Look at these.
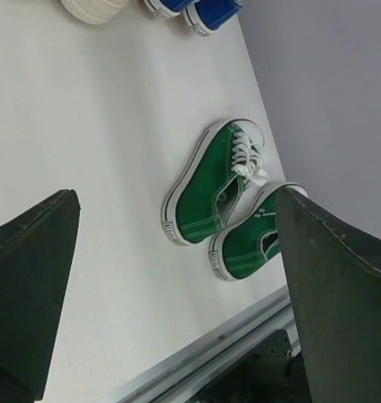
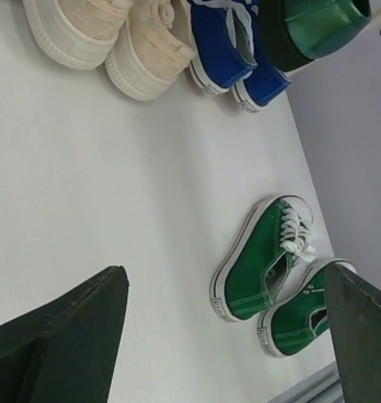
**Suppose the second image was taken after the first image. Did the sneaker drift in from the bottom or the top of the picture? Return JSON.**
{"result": "the top"}

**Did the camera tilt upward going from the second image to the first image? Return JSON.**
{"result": "no"}

